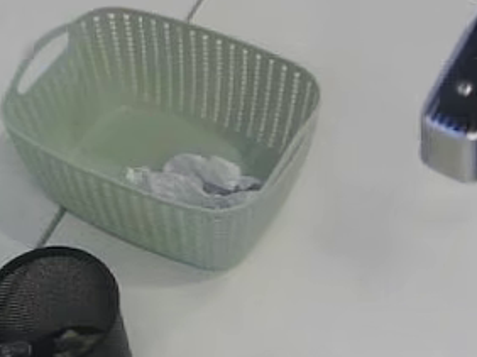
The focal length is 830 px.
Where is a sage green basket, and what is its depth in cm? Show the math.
Position in the image: (139, 88)
Opposite edges: (110, 233), (198, 27)
Size in pixels = √((198 - 110)² + (233 - 27)²) = 224 px
Physical size ≈ 17.1 cm
Distance = focal length · physical size / size in pixels = 830 · 17.1 / 224 = 63.4 cm
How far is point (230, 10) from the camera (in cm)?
77.4
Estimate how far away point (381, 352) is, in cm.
55.6
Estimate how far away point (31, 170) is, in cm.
61.8
